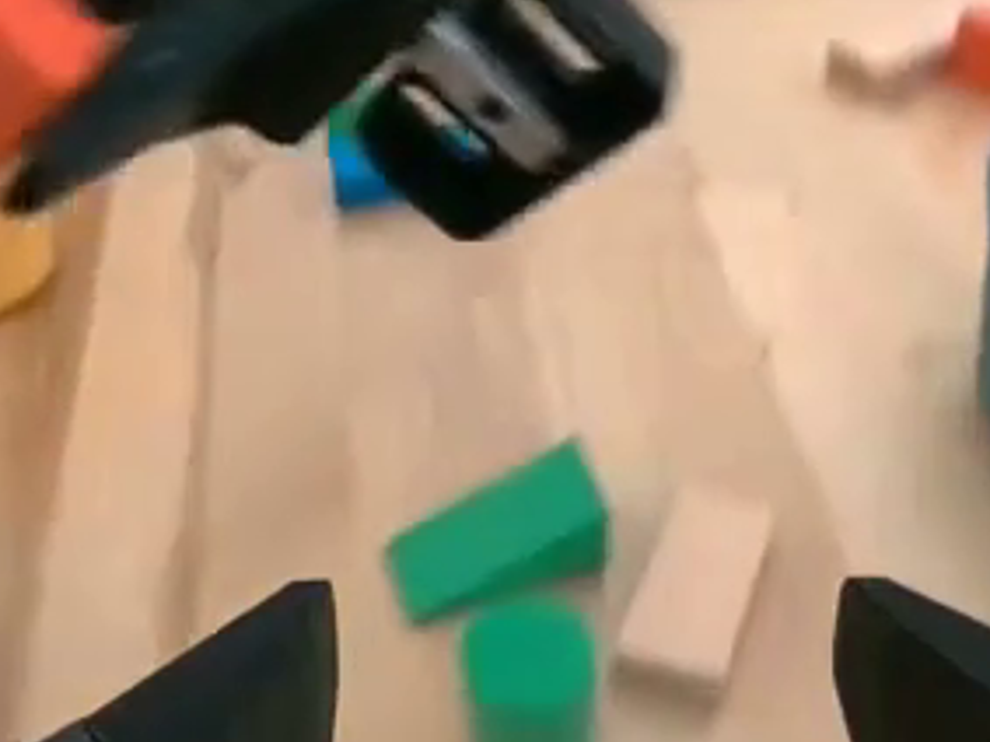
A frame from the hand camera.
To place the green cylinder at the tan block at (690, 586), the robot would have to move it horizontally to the right in the image.
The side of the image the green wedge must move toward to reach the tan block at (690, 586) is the right.
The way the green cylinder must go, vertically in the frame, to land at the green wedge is up.
